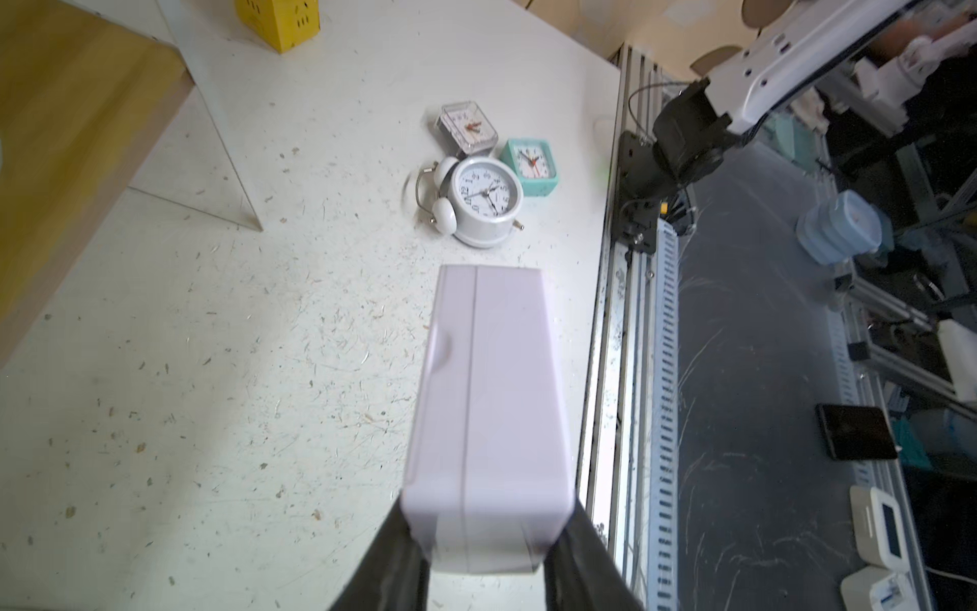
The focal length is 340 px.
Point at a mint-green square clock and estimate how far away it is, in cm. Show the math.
Location: (527, 156)
Opposite edges: (515, 139), (551, 191)
Apparent size = sqrt((551 - 515)**2 + (191 - 139)**2) = 63 px
True size ~ 7.6 cm
Depth = focal length * true size / apparent size = 340 * 7.6 / 63 = 41.0 cm
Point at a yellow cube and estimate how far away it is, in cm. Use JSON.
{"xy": [283, 22], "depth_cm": 35.0}
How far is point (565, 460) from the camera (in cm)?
6.6
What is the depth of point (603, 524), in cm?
33.8
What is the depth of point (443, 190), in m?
0.371
